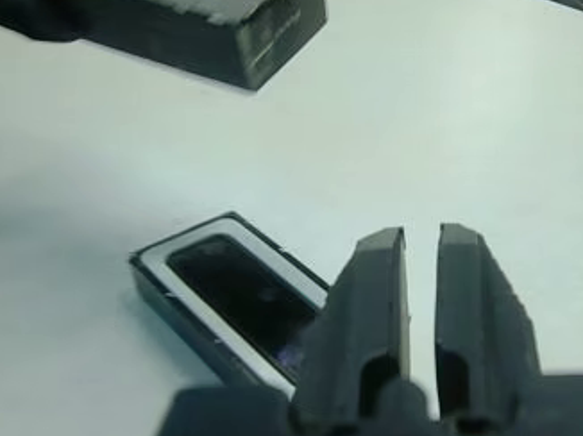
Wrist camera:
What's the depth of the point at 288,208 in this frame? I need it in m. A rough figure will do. 0.29
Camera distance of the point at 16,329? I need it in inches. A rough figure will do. 9
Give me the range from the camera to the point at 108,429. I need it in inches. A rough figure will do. 8
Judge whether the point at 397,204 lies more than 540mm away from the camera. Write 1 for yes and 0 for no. 0
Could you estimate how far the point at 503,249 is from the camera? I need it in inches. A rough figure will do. 10
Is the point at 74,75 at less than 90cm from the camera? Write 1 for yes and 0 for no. 1
